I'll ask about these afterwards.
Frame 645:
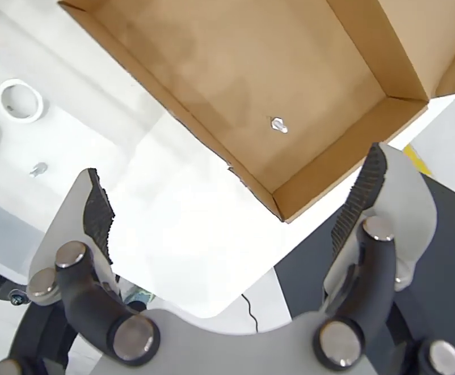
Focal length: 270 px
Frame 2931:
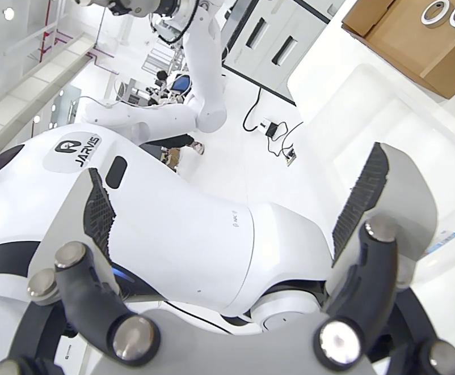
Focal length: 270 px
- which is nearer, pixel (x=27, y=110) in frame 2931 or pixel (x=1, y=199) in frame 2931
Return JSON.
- {"answer": "pixel (x=1, y=199) in frame 2931"}
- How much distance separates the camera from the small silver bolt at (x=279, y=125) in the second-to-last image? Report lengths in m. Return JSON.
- {"answer_m": 0.333}
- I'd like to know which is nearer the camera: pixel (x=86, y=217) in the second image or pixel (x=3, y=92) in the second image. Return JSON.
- {"answer": "pixel (x=86, y=217) in the second image"}
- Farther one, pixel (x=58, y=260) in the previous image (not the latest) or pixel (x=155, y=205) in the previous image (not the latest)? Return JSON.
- {"answer": "pixel (x=155, y=205) in the previous image (not the latest)"}
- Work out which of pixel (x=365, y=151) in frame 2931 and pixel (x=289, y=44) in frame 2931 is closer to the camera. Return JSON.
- {"answer": "pixel (x=365, y=151) in frame 2931"}
